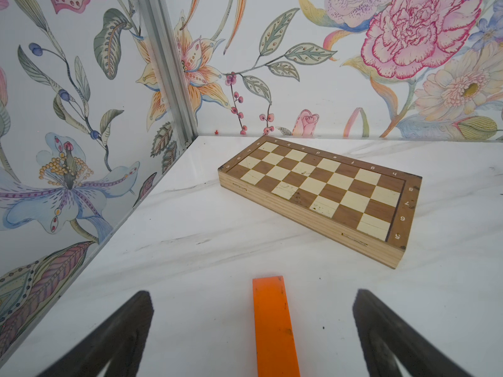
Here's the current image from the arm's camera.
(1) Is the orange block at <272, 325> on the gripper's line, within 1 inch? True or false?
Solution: False.
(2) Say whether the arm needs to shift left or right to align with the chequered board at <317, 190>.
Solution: right
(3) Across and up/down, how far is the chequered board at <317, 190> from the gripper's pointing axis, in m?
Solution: right 0.078, then down 0.036
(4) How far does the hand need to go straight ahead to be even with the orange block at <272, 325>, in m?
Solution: 0.039
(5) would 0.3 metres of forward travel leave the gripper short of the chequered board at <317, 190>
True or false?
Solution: False.
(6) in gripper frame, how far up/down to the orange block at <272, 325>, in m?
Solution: down 0.080
